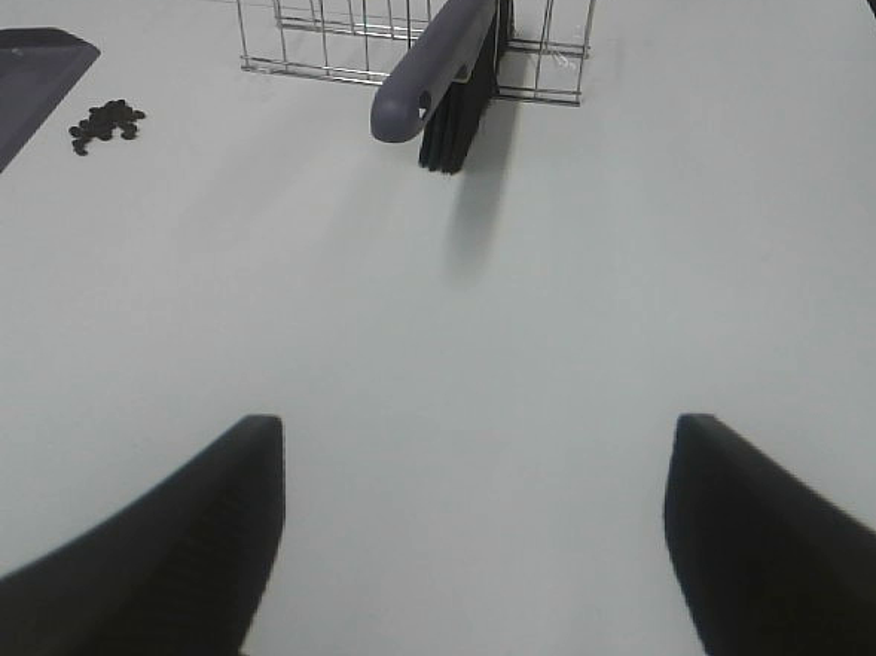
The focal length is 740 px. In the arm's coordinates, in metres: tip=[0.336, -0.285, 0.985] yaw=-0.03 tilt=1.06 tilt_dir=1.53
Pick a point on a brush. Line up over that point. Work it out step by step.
Brush: at (448, 54)
Where the gripper would land: below the picture
Offset right in the picture ≈ -0.007 m
Offset up in the picture ≈ 0.345 m
Picture right, in the arm's axes = (cos(yaw), sin(yaw)) = (cos(-0.03), sin(-0.03)) = (1.000, -0.030)
Picture up, in the arm's axes = (-sin(yaw), cos(yaw)) = (0.030, 1.000)
Move = offset right × picture right + offset up × picture up = -0.007 × (1.000, -0.030) + 0.345 × (0.030, 1.000) = (0.003, 0.345) m
Target = tip + move = (0.336, -0.285) + (0.003, 0.345) = (0.339, 0.060) m
Distance to move = √(0.003² + 0.345²) = 0.345 m
Already lined up (within 0.02 m)? 0.345 ≥ 0.02, so no
